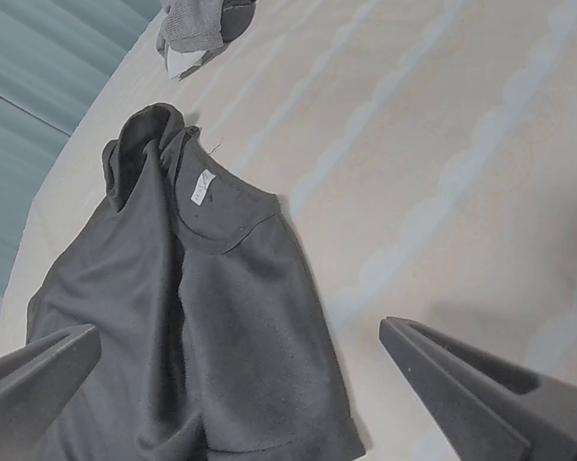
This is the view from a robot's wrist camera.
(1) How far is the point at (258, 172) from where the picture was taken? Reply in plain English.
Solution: Looks like 233 mm.
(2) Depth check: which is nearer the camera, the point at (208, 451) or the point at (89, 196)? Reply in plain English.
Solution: It's the point at (208, 451).
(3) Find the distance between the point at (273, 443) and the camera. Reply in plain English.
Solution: Around 138 mm.
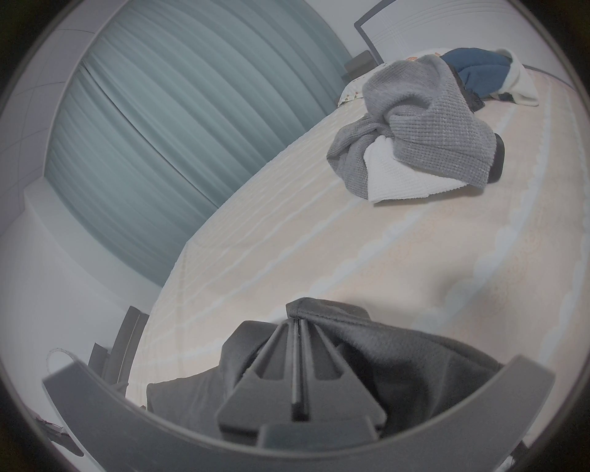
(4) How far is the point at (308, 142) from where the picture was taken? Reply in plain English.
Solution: Looks like 590 mm.
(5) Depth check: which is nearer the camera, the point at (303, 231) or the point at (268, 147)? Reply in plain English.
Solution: It's the point at (303, 231).
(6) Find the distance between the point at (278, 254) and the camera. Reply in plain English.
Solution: Around 224 mm.
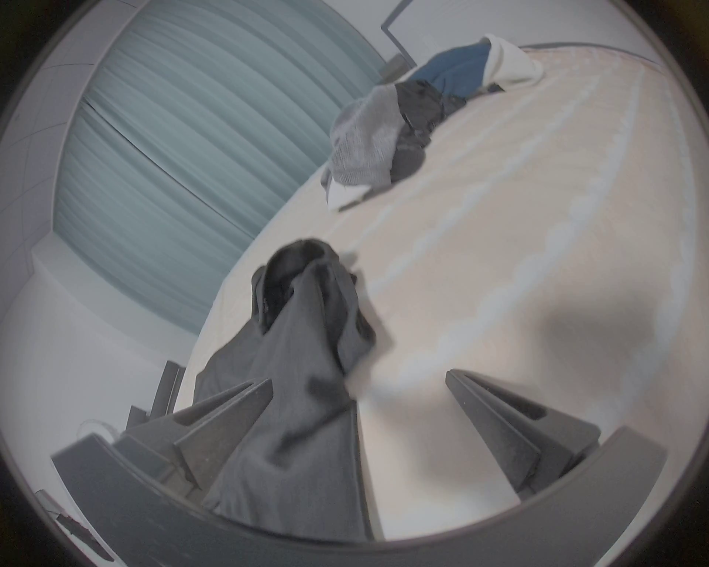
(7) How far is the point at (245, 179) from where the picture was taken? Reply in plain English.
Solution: Looks like 1180 mm.
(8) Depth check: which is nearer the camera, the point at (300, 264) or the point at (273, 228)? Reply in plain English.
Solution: It's the point at (300, 264).
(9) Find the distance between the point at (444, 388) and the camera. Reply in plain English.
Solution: Around 83 mm.
